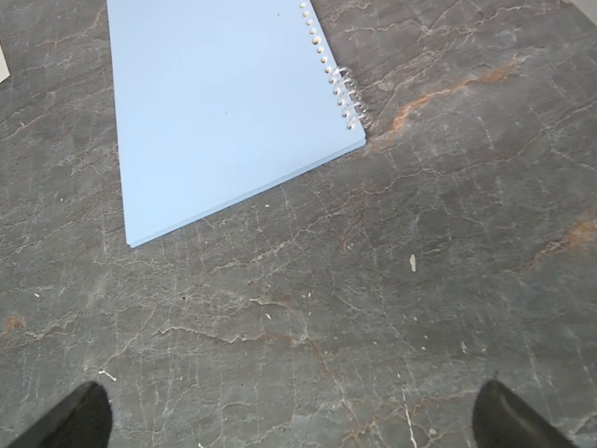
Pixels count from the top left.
Calculate the gripper-frame translation, excluding approach, that aligns the gripper with the light-blue notebook near (238, 108).
Answer:
1.7 inches left, 0.4 inches up.
If the end effector travels 5 inches straight along where it's pointed, does it stop short of the light-blue notebook near (238, 108)? (Y/N)
Answer:
Y.
